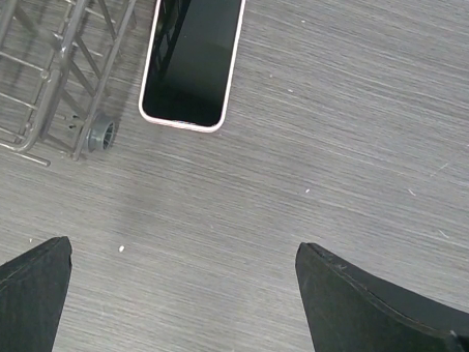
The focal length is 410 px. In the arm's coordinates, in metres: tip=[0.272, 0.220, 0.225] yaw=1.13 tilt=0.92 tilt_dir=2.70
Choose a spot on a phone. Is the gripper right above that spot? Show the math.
Phone: pixel (198, 21)
Where the gripper would land: (185, 233)
Gap right in the image ≈ 0.009 m
Gap up in the image ≈ 0.185 m
Image right, in the arm's axes = (cos(yaw), sin(yaw)) = (cos(1.13), sin(1.13)) = (0.427, 0.904)
Image up, in the arm's axes = (-sin(yaw), cos(yaw)) = (-0.904, 0.427)
Move = gap right × image right + gap up × image up = 0.009 × (0.427, 0.904) + 0.185 × (-0.904, 0.427) = (-0.163, 0.087) m
Target = tip + move = (0.272, 0.220) + (-0.163, 0.087) = (0.109, 0.307) m
Length of the move = √((-0.163)² + 0.087²) = 0.185 m
Lined up (within 0.02 m)? 0.185 ≥ 0.02, so no
